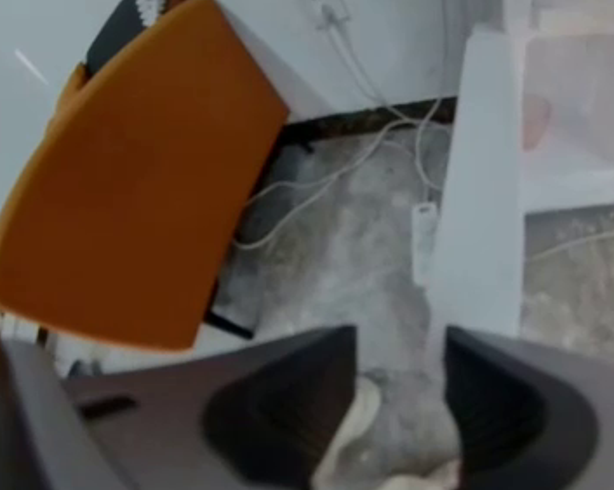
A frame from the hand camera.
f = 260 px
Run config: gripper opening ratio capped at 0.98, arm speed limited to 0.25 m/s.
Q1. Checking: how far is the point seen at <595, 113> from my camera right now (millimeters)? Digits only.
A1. 223

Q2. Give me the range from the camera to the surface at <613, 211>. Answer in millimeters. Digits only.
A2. 283

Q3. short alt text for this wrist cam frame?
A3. Gripper view of an orange chair and loose cables

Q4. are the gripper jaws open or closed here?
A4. They're open, with a gap between them.

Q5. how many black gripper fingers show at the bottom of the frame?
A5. Two black fingers are visible.

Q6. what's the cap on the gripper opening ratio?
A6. The gripper opening ratio is capped at 0.98.

